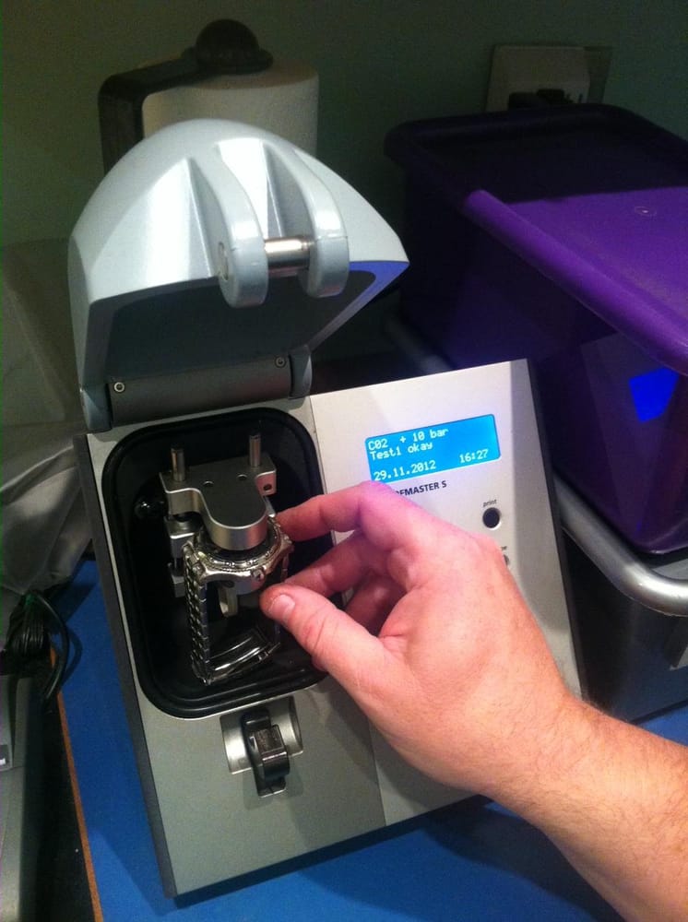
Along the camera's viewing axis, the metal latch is 19.6 in out.
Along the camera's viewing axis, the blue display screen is 21.4 in out.
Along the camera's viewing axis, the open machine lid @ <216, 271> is 15.9 in out.
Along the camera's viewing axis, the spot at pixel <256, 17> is 25.2 in out.
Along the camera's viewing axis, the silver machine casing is 19.6 in out.
